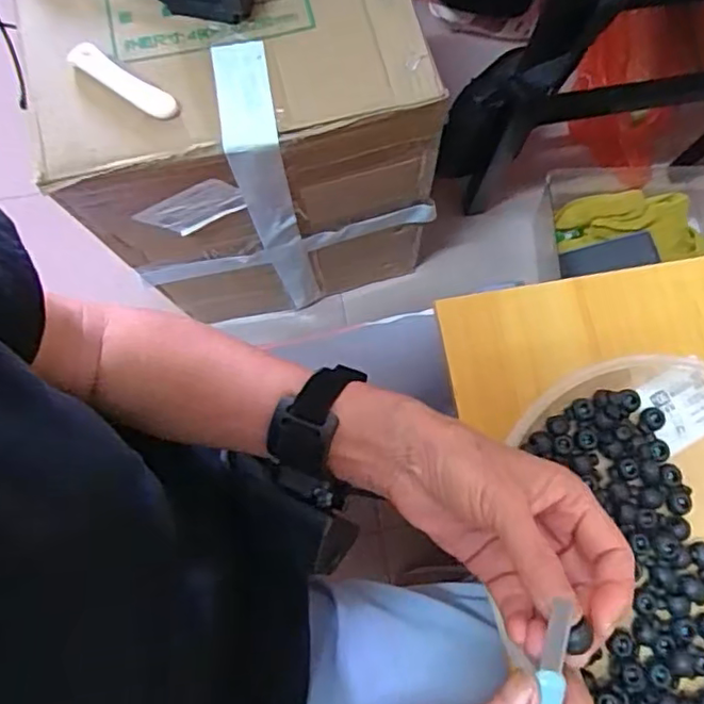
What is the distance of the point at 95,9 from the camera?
0.499 meters

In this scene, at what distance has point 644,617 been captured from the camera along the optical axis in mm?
395

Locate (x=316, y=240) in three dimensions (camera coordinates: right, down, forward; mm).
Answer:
(-40, -135, 733)

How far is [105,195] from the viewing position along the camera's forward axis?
1.698 feet

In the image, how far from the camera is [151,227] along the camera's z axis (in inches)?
23.64

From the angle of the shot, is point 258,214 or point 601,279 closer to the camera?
point 601,279

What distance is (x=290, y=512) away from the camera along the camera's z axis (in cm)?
35.2

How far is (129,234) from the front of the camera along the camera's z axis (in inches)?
23.62

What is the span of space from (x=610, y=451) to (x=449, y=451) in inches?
6.62

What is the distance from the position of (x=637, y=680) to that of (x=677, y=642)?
0.109ft

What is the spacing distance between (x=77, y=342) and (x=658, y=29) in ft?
3.231

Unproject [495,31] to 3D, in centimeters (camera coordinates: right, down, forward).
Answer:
(24.6, -54.9, 100.2)

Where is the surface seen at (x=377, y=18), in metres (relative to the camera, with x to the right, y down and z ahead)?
(0.022, -0.284, 0.502)

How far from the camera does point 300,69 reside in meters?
0.509

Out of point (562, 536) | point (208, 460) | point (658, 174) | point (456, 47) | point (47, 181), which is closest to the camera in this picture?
point (562, 536)

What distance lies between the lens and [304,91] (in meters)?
0.502

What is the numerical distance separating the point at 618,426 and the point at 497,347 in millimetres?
93

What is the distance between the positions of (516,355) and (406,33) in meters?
0.281

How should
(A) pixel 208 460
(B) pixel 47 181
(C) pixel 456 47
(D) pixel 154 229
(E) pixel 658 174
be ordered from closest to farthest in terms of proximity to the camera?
(A) pixel 208 460, (B) pixel 47 181, (D) pixel 154 229, (E) pixel 658 174, (C) pixel 456 47

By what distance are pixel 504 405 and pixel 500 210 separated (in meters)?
0.630

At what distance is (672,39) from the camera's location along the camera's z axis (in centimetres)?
91.8

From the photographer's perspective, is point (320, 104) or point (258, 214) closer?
point (320, 104)

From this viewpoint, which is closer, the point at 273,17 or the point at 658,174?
the point at 273,17
